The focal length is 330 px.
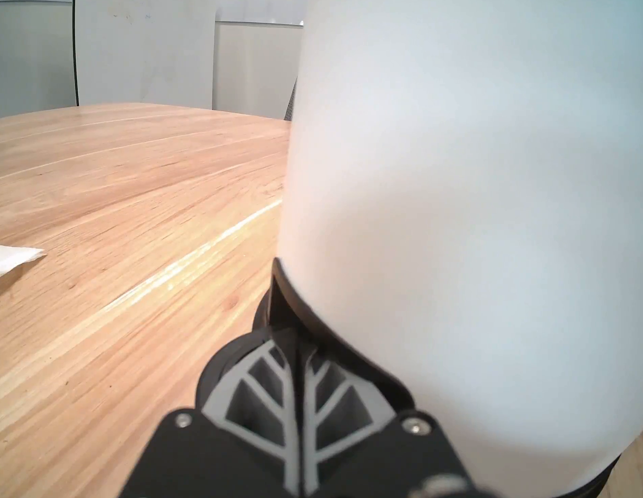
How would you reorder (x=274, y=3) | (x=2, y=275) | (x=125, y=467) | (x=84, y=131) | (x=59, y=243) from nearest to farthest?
(x=125, y=467) < (x=2, y=275) < (x=59, y=243) < (x=84, y=131) < (x=274, y=3)

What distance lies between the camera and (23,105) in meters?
1.517

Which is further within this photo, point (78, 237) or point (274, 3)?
point (274, 3)

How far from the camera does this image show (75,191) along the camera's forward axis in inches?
10.34

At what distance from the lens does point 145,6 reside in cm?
179.5

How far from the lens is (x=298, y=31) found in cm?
241.4

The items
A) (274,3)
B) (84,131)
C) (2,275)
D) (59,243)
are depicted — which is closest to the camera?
(2,275)

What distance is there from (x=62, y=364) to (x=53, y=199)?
20.1cm

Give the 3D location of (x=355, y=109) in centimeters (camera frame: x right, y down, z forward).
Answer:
(0.8, -3.2, 7.5)

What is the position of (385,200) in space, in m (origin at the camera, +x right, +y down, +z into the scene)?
(0.014, -0.011, 0.073)

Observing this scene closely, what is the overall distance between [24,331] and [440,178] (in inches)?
6.81

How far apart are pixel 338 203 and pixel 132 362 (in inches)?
4.21

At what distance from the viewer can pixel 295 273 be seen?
100mm

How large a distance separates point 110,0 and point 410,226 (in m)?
2.385

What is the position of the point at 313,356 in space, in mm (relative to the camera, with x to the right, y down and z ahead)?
(-2, 31, 93)

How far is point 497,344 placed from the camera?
66 mm

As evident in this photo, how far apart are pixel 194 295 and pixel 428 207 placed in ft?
0.451

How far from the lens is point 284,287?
0.104 m

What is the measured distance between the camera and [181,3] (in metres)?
2.035

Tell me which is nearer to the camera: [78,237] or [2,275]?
[2,275]

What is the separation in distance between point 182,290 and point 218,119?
0.662m

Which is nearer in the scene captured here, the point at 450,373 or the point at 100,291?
the point at 450,373

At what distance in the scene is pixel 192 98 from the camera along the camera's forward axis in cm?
246.2
